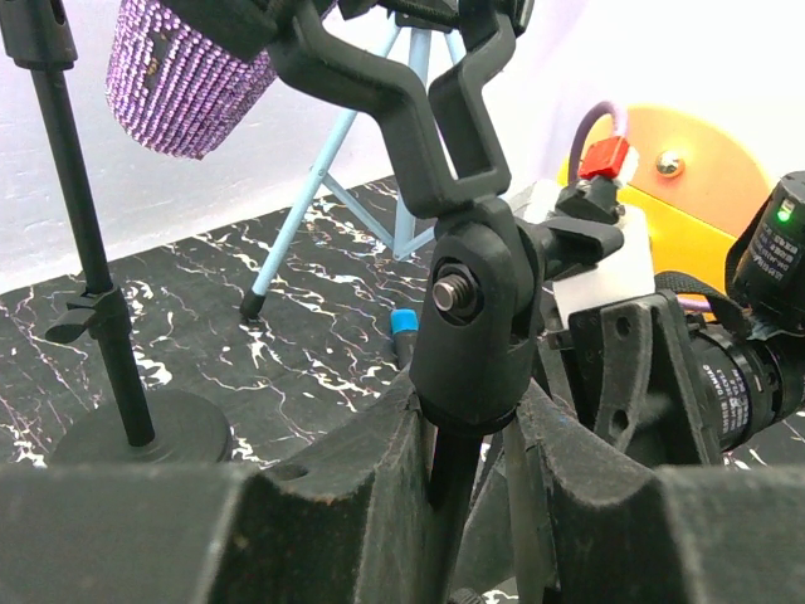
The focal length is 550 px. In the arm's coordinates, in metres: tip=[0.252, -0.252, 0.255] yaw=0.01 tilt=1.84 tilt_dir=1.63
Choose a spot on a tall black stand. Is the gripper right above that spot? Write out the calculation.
Tall black stand: pixel (121, 434)
Spot straight below the gripper: below the image
Error right in the image ≈ -0.211 m
Error up in the image ≈ 0.146 m
Image right, in the arm's axes = (cos(yaw), sin(yaw)) = (cos(0.01), sin(0.01)) = (1.000, 0.010)
Image up, in the arm's axes = (-sin(yaw), cos(yaw)) = (-0.010, 1.000)
Move = error right × image right + error up × image up = -0.211 × (1.000, 0.010) + 0.146 × (-0.010, 1.000) = (-0.212, 0.144) m
New position = tip + move = (0.252, -0.252) + (-0.212, 0.144) = (0.040, -0.108) m
Length of the move = √((-0.212)² + 0.144²) = 0.256 m
Lined up (within 0.02 m)? 0.256 ≥ 0.02, so no
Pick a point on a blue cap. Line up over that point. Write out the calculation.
Blue cap: pixel (403, 317)
Spot straight below the gripper: below the image
Error right in the image ≈ -0.032 m
Error up in the image ≈ 0.326 m
Image right, in the arm's axes = (cos(yaw), sin(yaw)) = (cos(0.01), sin(0.01)) = (1.000, 0.010)
Image up, in the arm's axes = (-sin(yaw), cos(yaw)) = (-0.010, 1.000)
Move = error right × image right + error up × image up = -0.032 × (1.000, 0.010) + 0.326 × (-0.010, 1.000) = (-0.035, 0.326) m
New position = tip + move = (0.252, -0.252) + (-0.035, 0.326) = (0.217, 0.074) m
Length of the move = √((-0.035)² + 0.326²) = 0.328 m
Lined up before moving (within 0.02 m)? 0.328 ≥ 0.02, so no
